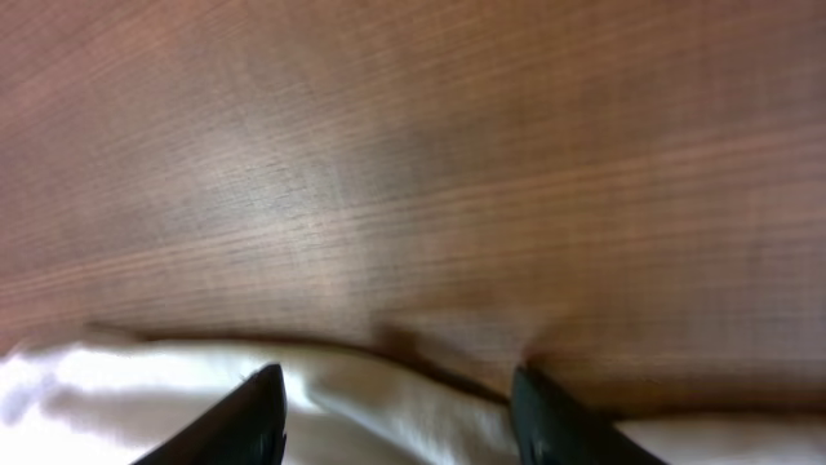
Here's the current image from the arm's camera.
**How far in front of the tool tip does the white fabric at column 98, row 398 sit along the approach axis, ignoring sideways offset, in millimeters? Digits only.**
46

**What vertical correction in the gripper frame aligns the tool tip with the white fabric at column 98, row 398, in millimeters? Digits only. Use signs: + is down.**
54

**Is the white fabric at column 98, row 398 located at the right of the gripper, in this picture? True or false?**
false

